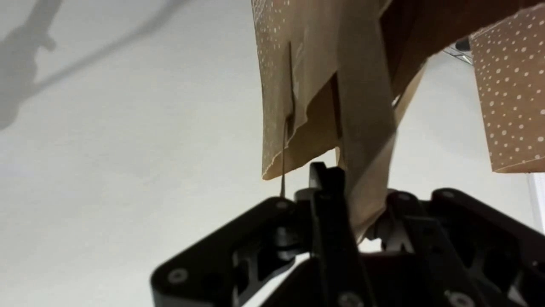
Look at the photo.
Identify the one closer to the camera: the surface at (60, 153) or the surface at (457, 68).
The surface at (60, 153)
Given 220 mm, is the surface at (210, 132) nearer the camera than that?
No
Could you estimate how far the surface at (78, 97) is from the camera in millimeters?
Roughly 494 mm
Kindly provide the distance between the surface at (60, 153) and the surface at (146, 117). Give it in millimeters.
Roughly 133 mm
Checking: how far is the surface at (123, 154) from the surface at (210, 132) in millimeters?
Roughly 145 mm
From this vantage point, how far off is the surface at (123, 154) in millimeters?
Roughly 493 mm
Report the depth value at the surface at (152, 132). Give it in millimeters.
Roughly 520 mm
